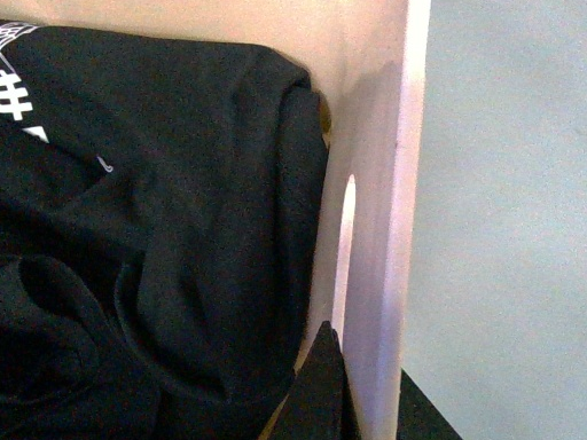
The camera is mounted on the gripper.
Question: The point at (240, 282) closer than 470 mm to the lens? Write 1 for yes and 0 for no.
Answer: 1

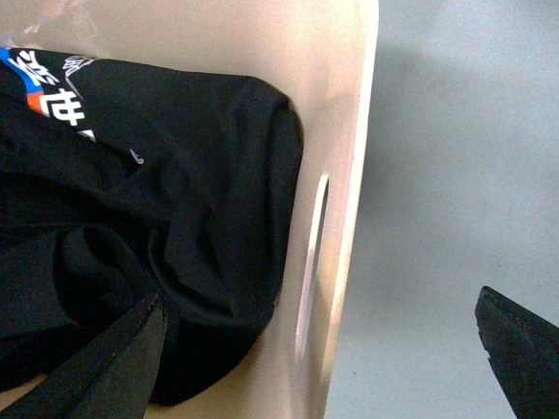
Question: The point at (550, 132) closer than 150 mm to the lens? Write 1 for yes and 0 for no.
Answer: 0

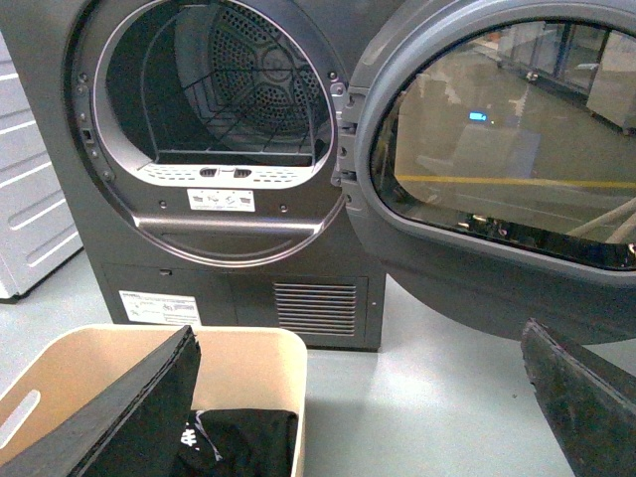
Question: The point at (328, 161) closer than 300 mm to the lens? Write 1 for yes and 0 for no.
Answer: 0

